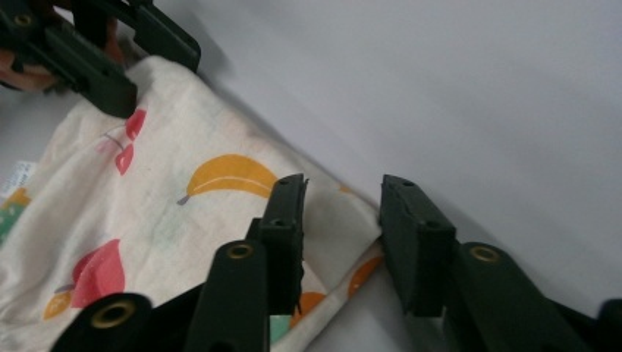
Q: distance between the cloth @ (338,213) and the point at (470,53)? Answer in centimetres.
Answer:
I get 9.4cm.
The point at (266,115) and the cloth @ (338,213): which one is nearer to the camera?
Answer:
Should be the cloth @ (338,213).
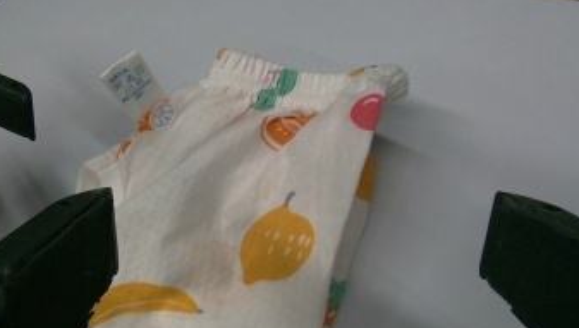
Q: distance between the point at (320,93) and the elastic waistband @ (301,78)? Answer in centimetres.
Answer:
I get 1.3cm.
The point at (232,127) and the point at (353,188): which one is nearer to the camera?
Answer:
Should be the point at (353,188).
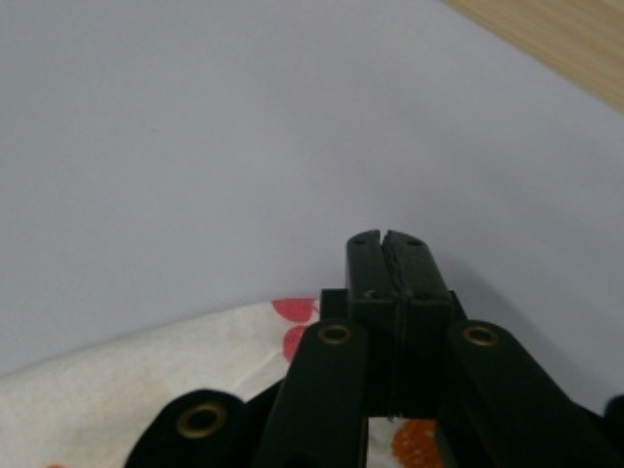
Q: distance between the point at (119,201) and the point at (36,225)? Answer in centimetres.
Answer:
I get 3.1cm.
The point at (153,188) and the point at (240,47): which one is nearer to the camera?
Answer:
Should be the point at (153,188).
